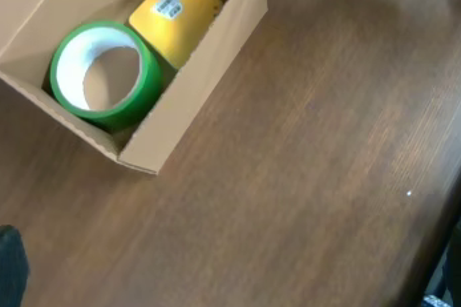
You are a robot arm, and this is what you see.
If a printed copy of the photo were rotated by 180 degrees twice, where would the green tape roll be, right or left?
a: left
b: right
a
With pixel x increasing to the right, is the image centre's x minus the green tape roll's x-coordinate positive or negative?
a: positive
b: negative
a
